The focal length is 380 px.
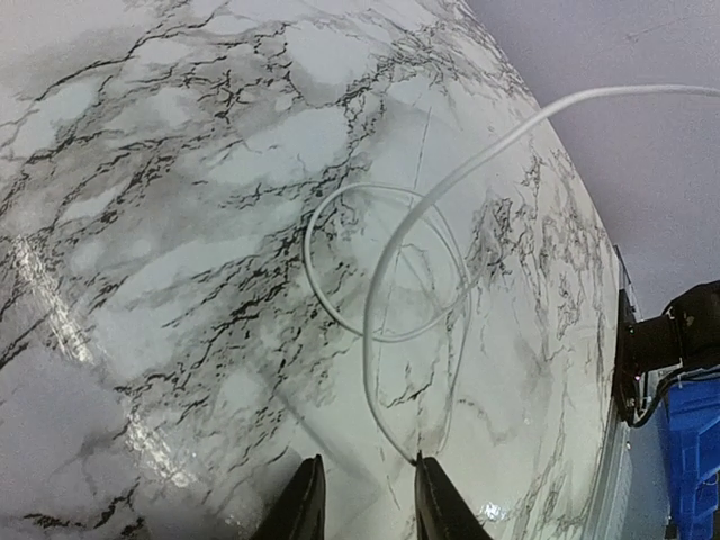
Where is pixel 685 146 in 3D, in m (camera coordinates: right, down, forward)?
(0.462, -0.190, 0.394)

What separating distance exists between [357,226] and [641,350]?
0.39 metres

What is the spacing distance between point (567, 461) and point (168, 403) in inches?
9.21

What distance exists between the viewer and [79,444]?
6.3 centimetres

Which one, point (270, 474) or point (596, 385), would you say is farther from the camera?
point (596, 385)

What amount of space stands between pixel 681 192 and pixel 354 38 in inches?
21.20

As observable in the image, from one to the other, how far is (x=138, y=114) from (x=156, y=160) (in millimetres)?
18

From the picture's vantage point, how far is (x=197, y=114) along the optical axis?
0.11 metres

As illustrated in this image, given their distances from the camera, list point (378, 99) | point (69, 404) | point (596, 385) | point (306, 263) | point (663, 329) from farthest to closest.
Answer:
point (663, 329) > point (596, 385) > point (378, 99) > point (306, 263) > point (69, 404)

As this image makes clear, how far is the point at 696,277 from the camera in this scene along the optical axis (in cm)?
46.8

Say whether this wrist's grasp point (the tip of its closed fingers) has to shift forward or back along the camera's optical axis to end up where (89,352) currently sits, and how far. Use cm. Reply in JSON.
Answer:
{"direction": "back", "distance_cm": 2.2}

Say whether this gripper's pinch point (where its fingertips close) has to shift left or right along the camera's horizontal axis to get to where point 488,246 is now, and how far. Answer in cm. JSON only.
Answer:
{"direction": "right", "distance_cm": 6.7}

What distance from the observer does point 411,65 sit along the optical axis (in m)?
0.22

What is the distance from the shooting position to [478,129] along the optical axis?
0.26 metres

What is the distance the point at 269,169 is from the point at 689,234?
634 mm

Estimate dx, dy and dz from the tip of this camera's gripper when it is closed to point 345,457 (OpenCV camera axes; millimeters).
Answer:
(-7, 2, 15)

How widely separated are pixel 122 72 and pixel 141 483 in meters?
0.12

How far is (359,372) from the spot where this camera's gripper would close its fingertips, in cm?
3.6

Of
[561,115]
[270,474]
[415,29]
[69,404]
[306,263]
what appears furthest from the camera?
[561,115]

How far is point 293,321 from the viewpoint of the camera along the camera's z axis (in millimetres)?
111

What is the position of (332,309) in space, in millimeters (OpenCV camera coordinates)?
(-11, 10, 122)

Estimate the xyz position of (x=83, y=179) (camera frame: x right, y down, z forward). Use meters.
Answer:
(-0.076, -0.026, 0.080)

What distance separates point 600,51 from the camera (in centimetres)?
40.0

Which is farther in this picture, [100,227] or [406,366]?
[406,366]

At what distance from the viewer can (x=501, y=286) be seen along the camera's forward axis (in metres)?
0.20

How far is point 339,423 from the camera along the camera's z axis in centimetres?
11.0

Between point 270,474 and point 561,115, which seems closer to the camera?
point 270,474
